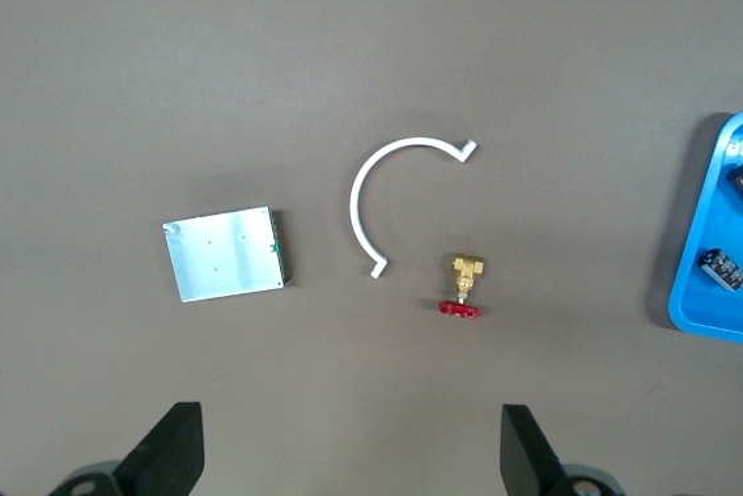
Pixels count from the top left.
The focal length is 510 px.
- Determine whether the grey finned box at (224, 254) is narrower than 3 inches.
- No
